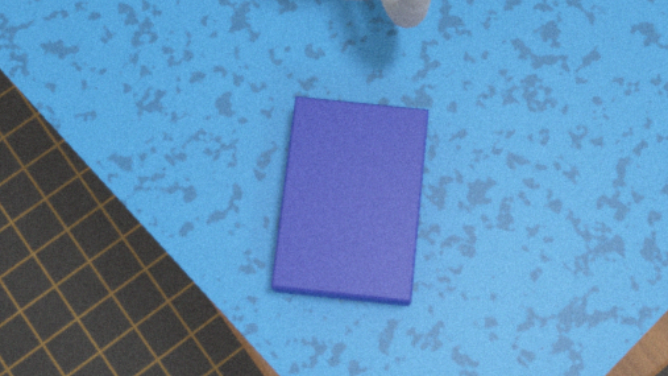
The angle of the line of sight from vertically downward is 13 degrees.
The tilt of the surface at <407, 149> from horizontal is 0 degrees.
